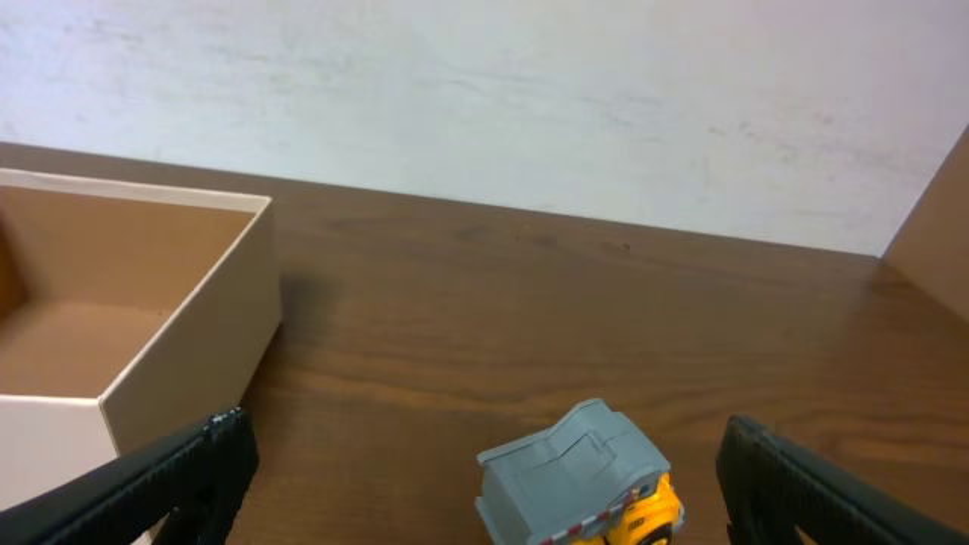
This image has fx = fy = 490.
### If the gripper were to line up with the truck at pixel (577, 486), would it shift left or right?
Right.

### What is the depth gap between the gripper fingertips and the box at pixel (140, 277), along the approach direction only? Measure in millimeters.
About 246 mm.

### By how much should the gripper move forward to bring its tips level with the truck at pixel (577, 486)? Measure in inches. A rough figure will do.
About 3 in.

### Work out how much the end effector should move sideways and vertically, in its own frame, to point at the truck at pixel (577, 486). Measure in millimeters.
42 mm right, 102 mm down.

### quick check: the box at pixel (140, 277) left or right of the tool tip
Left.

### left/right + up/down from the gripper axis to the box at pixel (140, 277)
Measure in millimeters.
248 mm left, 80 mm down.

